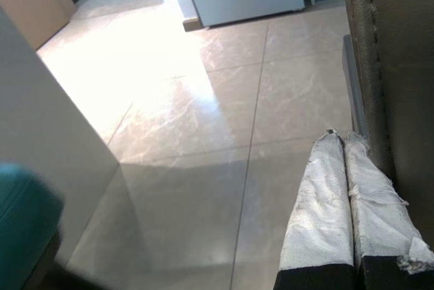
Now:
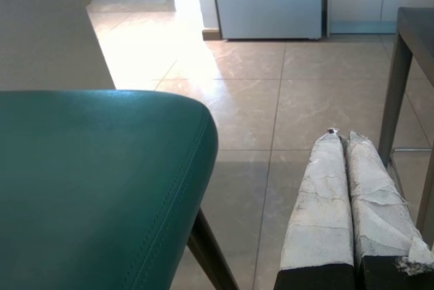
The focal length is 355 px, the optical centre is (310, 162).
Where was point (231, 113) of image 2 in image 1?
[211, 109]
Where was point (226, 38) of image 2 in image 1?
[207, 25]
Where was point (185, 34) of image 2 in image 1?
[167, 27]
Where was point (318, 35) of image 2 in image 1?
[301, 5]
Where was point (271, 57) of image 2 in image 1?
[253, 38]
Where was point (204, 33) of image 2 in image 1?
[185, 23]
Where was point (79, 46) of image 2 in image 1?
[23, 76]
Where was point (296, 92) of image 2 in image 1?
[278, 75]
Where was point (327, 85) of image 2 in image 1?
[311, 62]
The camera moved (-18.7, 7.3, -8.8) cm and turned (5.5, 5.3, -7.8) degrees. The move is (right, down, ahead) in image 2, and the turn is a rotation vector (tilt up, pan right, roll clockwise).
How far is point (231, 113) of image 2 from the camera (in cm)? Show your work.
Match in image 1: (211, 109)
Lens distortion: small
Without the rotation = (211, 109) rotated by (-5.5, -5.3, 7.8) degrees = (182, 127)
Parallax in x = 182 - 231 = -49 px
Pixels from centre = 182 - 310 = -128 px
Depth = (focal length * move right - pixels from centre * move ahead) / parallax = (355 * (-18.7) - (-128) * (-8.8)) / (-49) = (-6638.5 - 1126.4) / (-49) = -7764.9 / (-49) = 158.5 cm
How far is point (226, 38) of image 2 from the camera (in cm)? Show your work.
Match in image 1: (207, 25)
Lens distortion: small
Without the rotation = (207, 25) rotated by (-5.5, -5.3, 7.8) degrees = (192, 45)
Parallax in x = 192 - 226 = -34 px
Pixels from centre = 192 - 310 = -118 px
Depth = (focal length * move right - pixels from centre * move ahead) / parallax = (355 * (-18.7) - (-118) * (-8.8)) / (-34) = (-6638.5 - 1038.4) / (-34) = -7676.9 / (-34) = 225.8 cm
